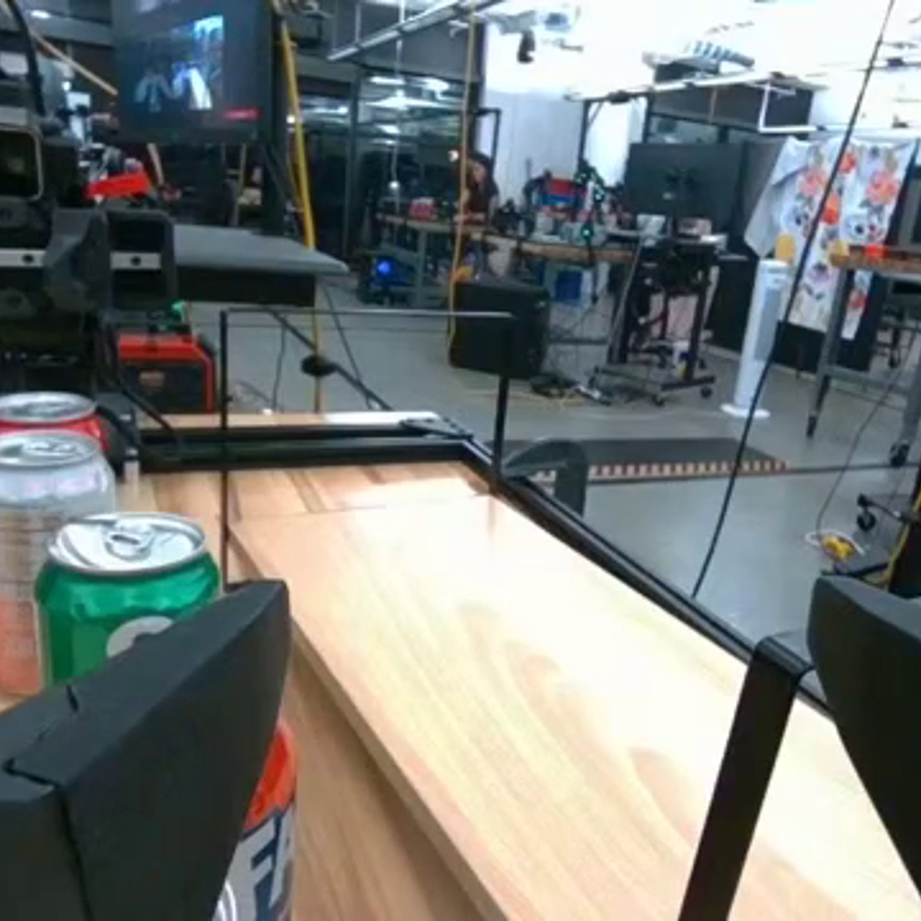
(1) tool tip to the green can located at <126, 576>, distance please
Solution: Measured at the fingertips, my distance to the green can located at <126, 576> is 22.7 centimetres.
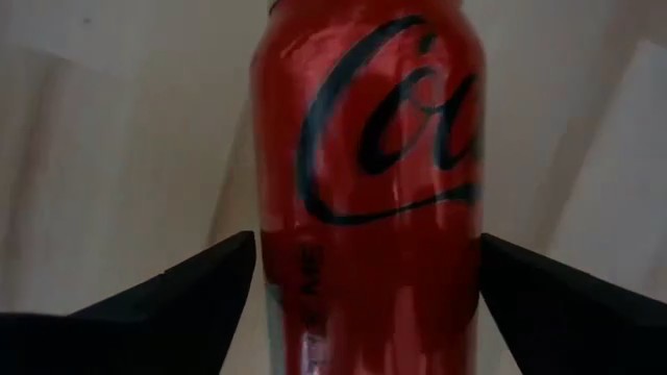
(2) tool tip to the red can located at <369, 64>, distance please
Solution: Measured at the fingertips, my distance to the red can located at <369, 64> is 5.8 centimetres.
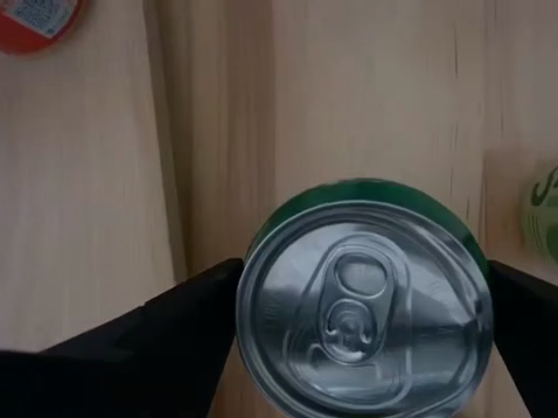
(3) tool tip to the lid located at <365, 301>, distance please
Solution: Measured at the fingertips, my distance to the lid located at <365, 301> is 2.6 centimetres.
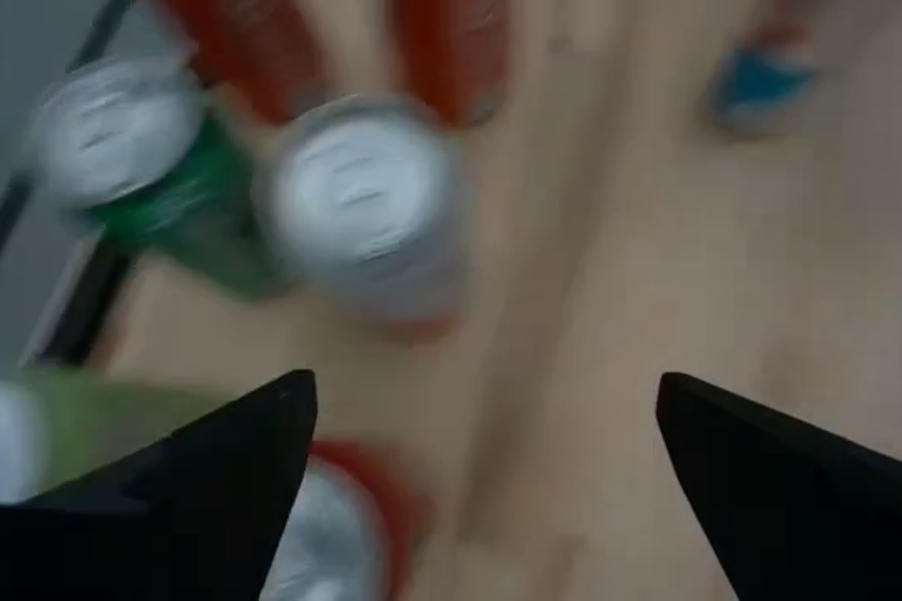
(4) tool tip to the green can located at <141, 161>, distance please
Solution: Measured at the fingertips, my distance to the green can located at <141, 161> is 13.5 centimetres.
